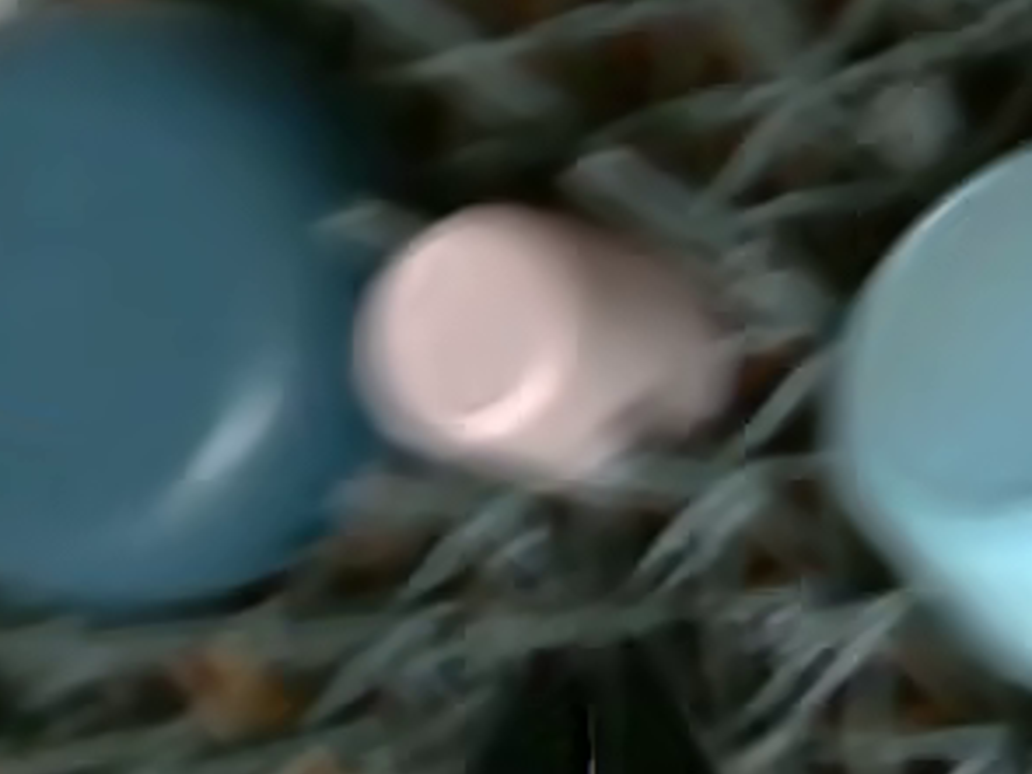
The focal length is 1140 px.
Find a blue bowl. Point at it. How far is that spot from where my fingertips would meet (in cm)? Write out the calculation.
Where the fingertips would meet: at (564, 738), depth ≈ 9.5 cm
Blue bowl: at (99, 285), depth ≈ 32.2 cm
Ahead = object depth - fingertip depth = 32.2 - 9.5 = 22.7 cm
Right of the fingertips ≈ -13.2 cm
Down from the fingertips ≈ -4.5 cm
Straight-line distance = √(ahead² + right² + down²) = √(22.7² + (-13.2)² + (-4.5)²) = 26.6 cm
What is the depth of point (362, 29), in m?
0.403
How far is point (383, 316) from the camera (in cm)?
28.0
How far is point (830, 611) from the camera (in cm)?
31.7
